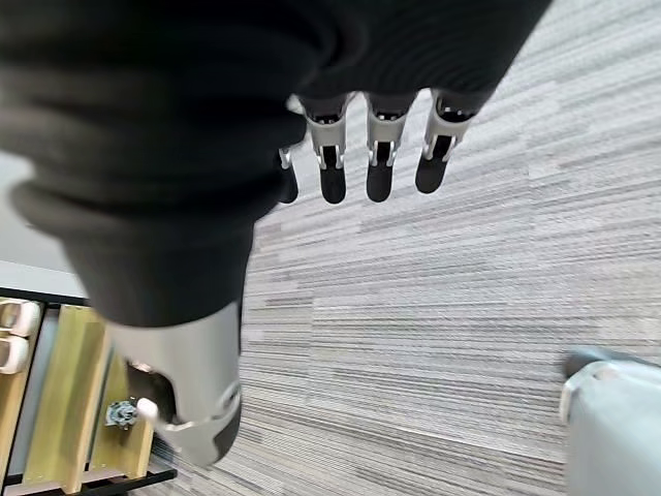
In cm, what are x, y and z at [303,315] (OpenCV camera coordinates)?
(-3.3, 13.6, 85.1)

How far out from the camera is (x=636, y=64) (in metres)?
0.525

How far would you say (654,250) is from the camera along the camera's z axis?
463 millimetres

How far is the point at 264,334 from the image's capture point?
924 mm

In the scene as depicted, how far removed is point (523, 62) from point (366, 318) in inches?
24.21

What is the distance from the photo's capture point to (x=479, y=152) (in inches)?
25.92

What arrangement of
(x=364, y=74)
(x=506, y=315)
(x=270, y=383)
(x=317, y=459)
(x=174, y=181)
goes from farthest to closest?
(x=270, y=383)
(x=317, y=459)
(x=506, y=315)
(x=364, y=74)
(x=174, y=181)

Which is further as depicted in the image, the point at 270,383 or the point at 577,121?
the point at 270,383

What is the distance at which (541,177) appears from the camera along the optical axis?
57.8cm

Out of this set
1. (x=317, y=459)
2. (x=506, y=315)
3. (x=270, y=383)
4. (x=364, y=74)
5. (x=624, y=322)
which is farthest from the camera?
(x=270, y=383)

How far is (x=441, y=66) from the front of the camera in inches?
2.52

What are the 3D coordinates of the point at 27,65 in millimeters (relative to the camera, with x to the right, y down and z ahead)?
(-32, -22, 35)

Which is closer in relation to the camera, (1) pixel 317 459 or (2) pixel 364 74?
(2) pixel 364 74

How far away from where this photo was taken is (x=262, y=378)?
0.888 metres

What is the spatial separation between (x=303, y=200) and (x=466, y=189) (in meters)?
0.459

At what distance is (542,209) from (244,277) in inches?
25.86

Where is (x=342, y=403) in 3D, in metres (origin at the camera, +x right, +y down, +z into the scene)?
(0.060, 0.310, 0.721)

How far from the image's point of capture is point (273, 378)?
0.866m

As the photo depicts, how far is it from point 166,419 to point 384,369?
0.668 meters

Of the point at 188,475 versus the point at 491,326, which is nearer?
the point at 491,326

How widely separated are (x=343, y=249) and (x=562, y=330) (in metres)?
0.467

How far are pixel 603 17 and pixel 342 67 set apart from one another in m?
0.840

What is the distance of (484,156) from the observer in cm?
64.9
